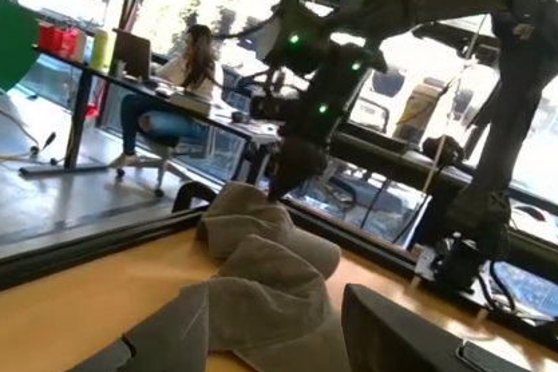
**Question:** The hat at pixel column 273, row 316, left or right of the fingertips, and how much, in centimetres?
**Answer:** Right 3.2 centimetres.

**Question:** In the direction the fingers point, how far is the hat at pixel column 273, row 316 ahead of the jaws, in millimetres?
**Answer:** 245 millimetres.

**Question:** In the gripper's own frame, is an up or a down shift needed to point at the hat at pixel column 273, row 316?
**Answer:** Down.

